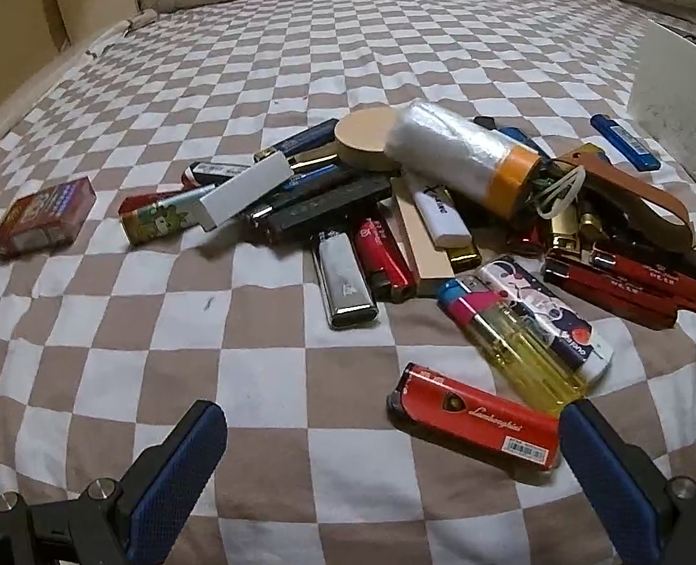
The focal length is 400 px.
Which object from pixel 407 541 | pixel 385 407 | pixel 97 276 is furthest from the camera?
pixel 97 276

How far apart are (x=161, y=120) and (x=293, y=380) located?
0.348 metres

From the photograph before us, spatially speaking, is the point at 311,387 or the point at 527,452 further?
the point at 311,387

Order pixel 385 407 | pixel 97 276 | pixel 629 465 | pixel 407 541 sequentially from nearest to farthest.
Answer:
pixel 629 465, pixel 407 541, pixel 385 407, pixel 97 276

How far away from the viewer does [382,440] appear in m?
0.147

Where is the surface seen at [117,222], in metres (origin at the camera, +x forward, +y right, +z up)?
(0.255, -0.170, 0.044)

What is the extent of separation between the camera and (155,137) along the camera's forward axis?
0.344 metres

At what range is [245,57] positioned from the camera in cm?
48.5

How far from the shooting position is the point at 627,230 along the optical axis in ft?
0.642

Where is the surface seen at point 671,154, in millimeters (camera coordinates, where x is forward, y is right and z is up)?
(269, 301, 126)

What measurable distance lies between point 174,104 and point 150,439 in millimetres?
386

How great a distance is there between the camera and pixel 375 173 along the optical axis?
25.7cm

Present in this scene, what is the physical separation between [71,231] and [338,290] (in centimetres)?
21.2

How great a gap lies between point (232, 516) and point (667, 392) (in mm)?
201

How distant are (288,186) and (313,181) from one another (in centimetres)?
1.6

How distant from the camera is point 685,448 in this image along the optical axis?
12.1 cm

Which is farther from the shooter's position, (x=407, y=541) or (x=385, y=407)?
(x=385, y=407)

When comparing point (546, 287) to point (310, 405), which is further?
point (546, 287)

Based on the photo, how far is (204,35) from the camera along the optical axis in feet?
1.937

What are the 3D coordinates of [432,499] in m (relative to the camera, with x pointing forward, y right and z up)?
(0.131, 0.030, -0.082)

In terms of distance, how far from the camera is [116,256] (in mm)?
230

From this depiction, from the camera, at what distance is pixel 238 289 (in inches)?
8.01

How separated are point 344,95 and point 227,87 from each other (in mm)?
156
